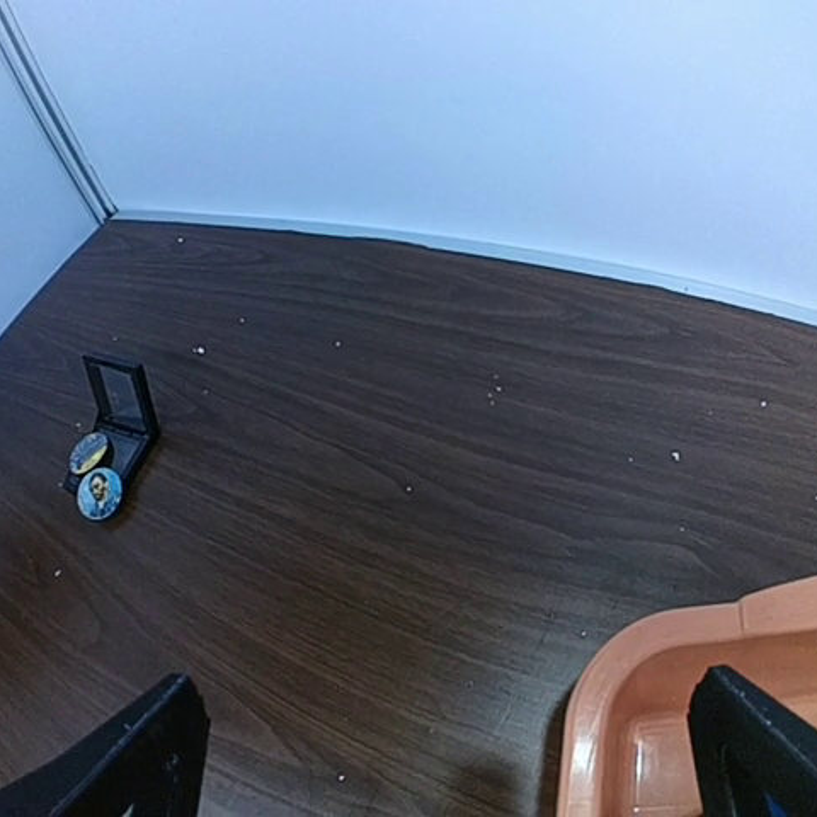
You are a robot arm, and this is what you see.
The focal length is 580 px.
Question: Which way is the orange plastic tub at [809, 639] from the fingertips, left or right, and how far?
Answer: 15.5 cm right.

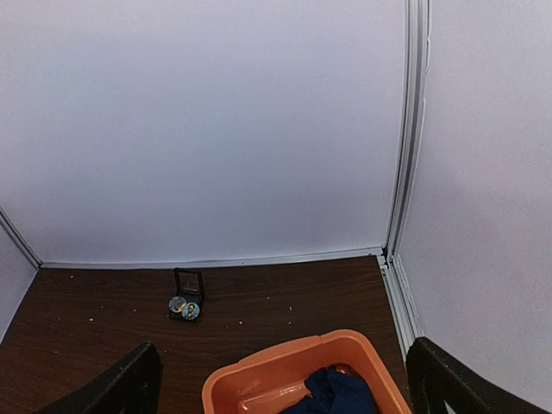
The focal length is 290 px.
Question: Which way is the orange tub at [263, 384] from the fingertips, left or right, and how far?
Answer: 3.2 cm left.

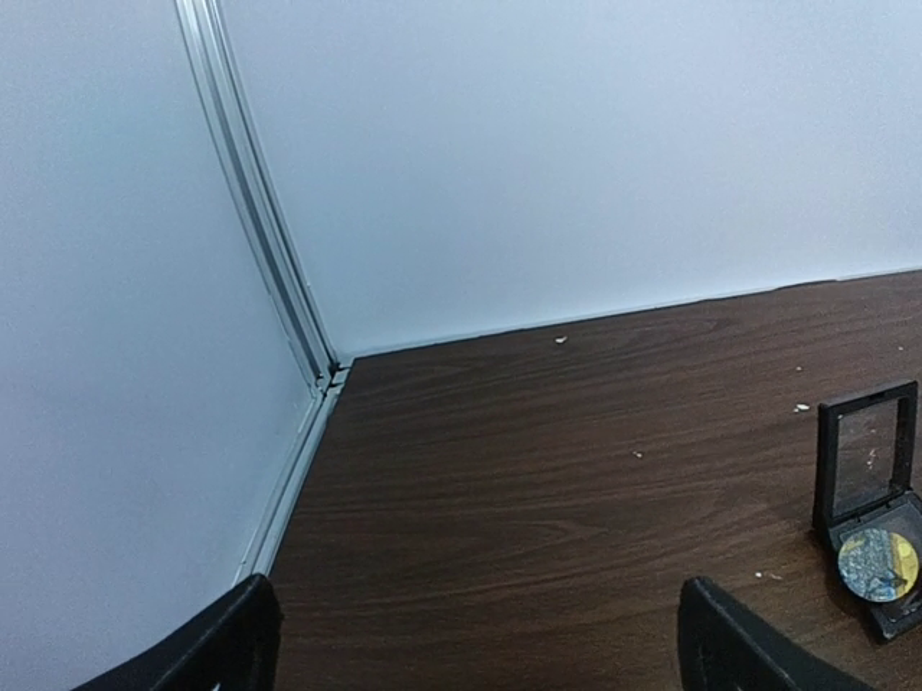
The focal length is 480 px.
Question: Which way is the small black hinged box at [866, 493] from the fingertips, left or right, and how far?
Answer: 20.9 cm right.

